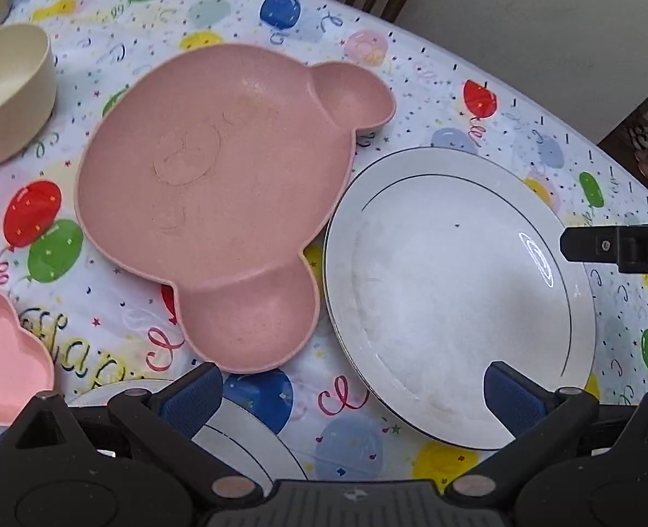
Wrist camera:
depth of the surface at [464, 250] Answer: 11 inches
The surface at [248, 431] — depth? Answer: 7 inches
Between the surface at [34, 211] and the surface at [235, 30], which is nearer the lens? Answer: The surface at [34, 211]
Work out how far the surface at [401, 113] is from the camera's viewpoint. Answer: 13 inches
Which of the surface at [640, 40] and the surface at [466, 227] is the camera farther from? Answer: The surface at [640, 40]
